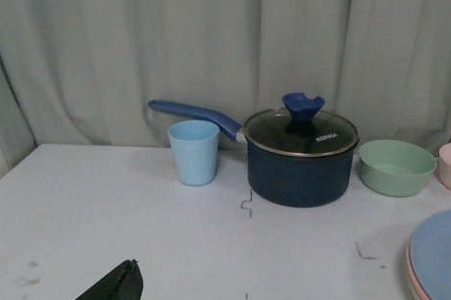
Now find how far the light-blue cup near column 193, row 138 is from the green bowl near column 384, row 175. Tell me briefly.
Looks like 299 mm.

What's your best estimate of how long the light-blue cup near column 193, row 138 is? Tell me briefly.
Approximately 103 mm.

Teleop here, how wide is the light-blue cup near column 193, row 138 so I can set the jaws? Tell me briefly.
Around 65 mm across.

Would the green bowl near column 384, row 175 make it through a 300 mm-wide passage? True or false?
True

